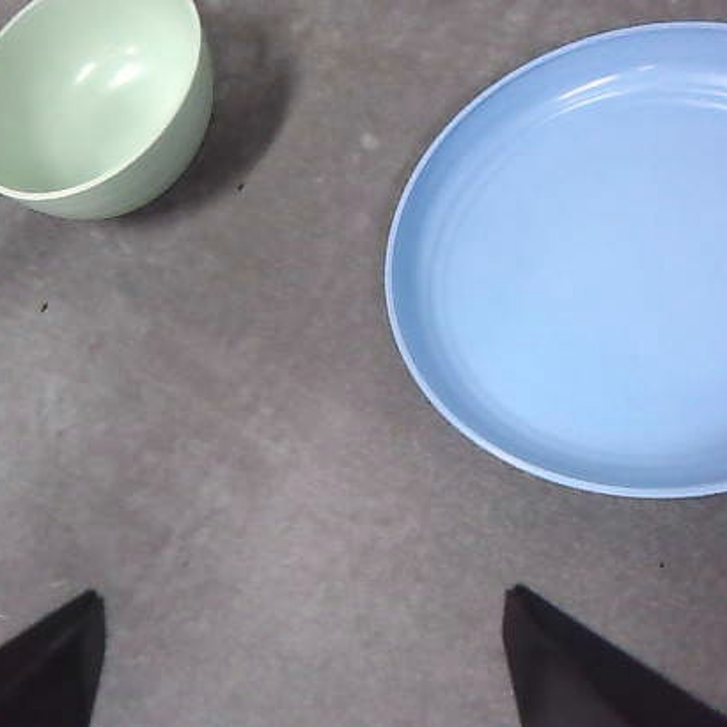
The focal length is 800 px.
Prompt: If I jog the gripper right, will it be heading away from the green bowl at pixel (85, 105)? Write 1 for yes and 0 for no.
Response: 1

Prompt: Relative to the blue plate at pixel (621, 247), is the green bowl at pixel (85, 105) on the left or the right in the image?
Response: left

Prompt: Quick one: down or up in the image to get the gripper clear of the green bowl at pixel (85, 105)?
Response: down

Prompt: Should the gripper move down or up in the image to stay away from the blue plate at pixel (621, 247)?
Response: down

